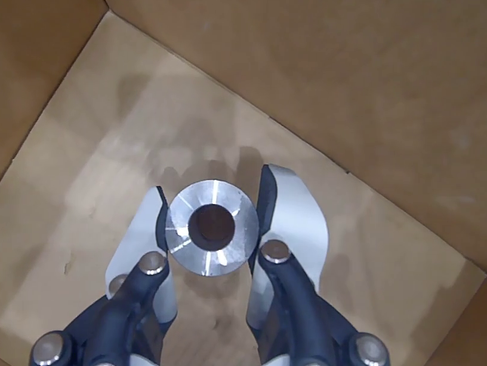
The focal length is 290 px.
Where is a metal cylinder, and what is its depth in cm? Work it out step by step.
Position in the image: (213, 228)
Endpoints: (212, 180), (212, 275)
Span in pixels = 275 - 180 = 95 px
Actual span ≈ 3.5 cm
Depth = focal length × actual span / span in pixels = 290 × 3.5 / 95 = 10.7 cm
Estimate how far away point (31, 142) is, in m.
0.175
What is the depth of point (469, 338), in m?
0.165
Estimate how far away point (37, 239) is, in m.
0.177
